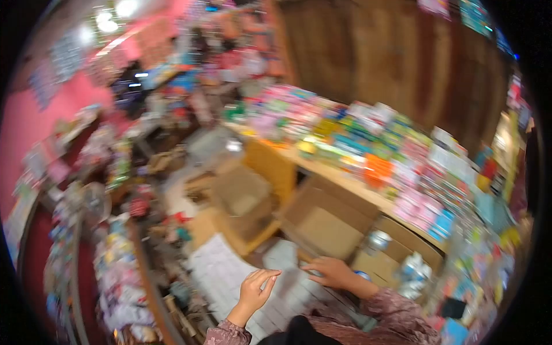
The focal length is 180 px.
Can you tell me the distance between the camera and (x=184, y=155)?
2273 mm

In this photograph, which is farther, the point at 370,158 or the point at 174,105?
the point at 174,105

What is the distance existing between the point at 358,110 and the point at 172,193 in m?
2.26

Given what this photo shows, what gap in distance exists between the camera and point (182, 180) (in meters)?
2.06

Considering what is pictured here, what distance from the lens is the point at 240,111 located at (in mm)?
1280

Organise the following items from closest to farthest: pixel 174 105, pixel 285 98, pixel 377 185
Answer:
pixel 377 185 → pixel 285 98 → pixel 174 105

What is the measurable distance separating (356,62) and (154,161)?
11.106 ft

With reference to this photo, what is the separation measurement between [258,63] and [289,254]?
159.8 centimetres

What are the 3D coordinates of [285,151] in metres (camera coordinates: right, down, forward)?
(0.049, -0.111, 0.944)

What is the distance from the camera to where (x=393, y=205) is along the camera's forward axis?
61.8cm

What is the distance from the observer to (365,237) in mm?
718

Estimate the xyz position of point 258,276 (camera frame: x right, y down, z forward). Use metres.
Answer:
(-0.038, 0.237, 0.354)

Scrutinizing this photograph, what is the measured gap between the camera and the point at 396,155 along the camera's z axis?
703 mm

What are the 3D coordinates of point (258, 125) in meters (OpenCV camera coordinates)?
(-0.113, -0.309, 1.145)

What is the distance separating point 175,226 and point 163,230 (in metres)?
0.14

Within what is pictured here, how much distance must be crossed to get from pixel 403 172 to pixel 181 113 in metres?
2.05

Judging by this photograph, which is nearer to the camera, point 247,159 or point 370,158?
point 370,158

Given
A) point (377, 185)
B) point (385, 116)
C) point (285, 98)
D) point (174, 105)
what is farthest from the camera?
point (174, 105)

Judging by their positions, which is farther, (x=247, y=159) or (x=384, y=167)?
(x=247, y=159)

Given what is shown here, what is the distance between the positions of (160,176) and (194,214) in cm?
90.7

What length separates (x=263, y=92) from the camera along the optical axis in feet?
4.38

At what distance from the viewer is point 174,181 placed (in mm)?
2093

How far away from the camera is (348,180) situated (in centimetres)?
73.2
